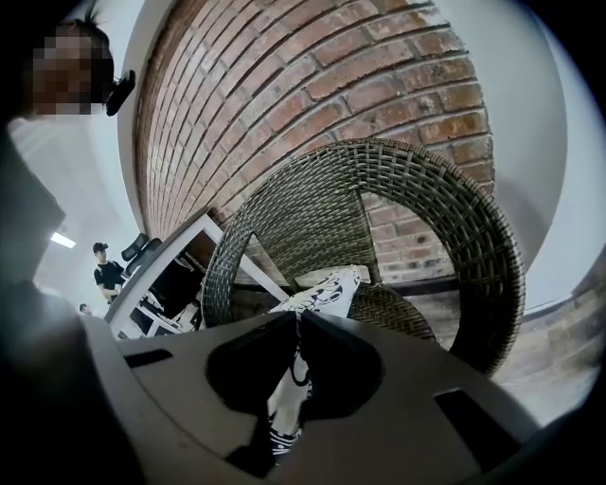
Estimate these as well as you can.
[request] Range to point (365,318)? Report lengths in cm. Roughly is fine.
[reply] About 27 centimeters
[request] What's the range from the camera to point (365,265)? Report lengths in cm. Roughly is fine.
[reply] About 30 centimeters
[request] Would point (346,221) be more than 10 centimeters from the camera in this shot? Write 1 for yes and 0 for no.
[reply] 1
